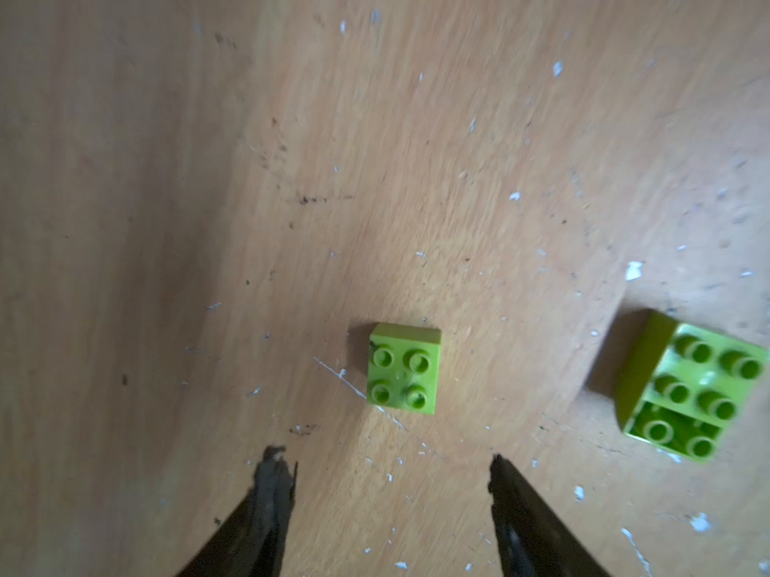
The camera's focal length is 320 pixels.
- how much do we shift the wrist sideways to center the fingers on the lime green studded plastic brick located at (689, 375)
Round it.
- Right 12cm.
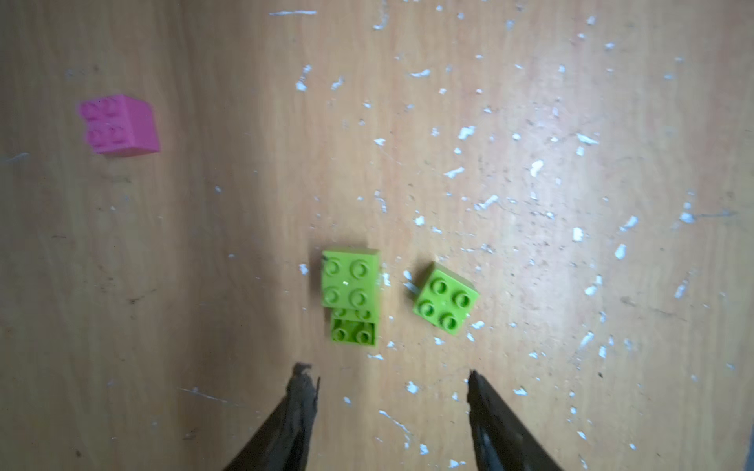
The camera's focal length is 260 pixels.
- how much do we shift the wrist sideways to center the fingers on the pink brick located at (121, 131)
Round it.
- Left 17cm.
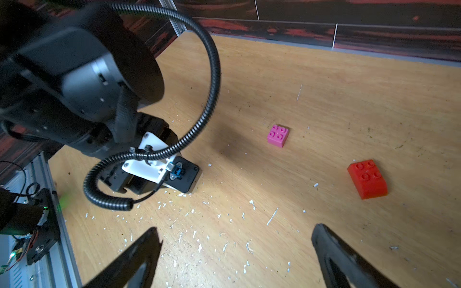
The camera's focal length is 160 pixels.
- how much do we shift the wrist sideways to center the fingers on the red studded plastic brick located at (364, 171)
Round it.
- Right 19cm.
